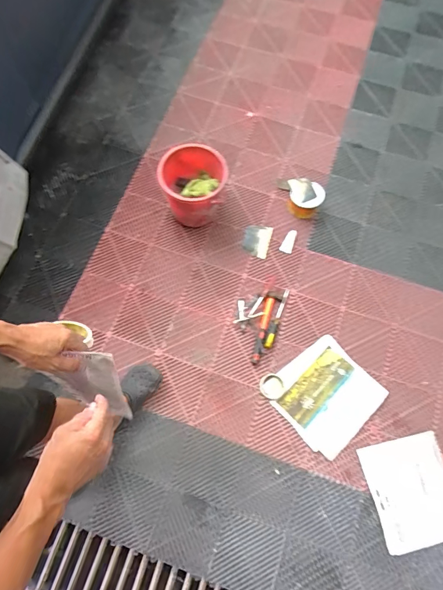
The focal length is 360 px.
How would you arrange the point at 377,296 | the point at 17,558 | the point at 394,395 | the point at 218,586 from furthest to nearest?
the point at 377,296
the point at 394,395
the point at 218,586
the point at 17,558

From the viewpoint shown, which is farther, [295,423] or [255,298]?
[255,298]

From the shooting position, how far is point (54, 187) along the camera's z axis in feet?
5.51

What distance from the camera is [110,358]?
0.63 m

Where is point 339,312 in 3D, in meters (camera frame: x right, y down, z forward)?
(0.453, 0.071, 1.389)

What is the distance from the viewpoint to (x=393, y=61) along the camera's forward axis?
200.0 cm

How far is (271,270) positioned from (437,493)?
95.4 centimetres

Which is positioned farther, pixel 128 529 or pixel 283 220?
pixel 283 220

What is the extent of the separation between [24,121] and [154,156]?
70.1cm

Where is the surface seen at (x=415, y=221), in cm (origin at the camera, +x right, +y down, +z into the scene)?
(79.9, -30.0, 151.1)

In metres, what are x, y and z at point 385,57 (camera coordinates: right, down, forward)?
(0.881, -1.276, 1.998)

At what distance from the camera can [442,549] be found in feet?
3.66

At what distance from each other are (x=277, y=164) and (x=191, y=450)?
1.27 metres

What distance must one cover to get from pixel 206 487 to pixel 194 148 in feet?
4.06

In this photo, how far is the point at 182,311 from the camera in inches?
54.37

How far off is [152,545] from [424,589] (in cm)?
84.4

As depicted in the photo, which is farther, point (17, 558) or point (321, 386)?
point (321, 386)

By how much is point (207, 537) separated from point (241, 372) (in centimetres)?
52.9

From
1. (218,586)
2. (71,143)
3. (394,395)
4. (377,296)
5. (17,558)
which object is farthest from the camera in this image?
(71,143)

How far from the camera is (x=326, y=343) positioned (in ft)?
4.36

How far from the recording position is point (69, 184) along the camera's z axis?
169.7cm

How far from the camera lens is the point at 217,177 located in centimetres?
150.3

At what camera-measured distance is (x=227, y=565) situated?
3.500 feet
